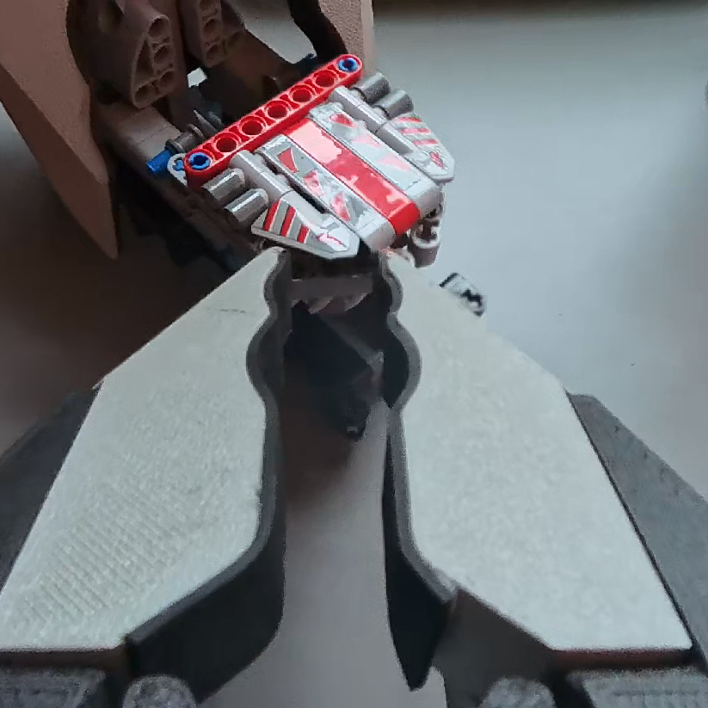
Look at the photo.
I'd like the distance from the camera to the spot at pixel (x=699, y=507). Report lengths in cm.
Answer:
8.0 cm
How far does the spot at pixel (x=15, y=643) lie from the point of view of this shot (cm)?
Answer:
6.4 cm
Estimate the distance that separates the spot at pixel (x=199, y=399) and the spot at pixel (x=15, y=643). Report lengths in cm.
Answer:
3.7 cm
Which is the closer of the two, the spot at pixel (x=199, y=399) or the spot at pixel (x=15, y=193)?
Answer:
the spot at pixel (x=199, y=399)
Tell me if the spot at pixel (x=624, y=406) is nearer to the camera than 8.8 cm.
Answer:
no
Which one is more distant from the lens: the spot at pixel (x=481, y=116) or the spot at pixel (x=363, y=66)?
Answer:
the spot at pixel (x=481, y=116)
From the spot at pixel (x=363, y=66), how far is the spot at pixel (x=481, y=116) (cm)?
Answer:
9.8 cm
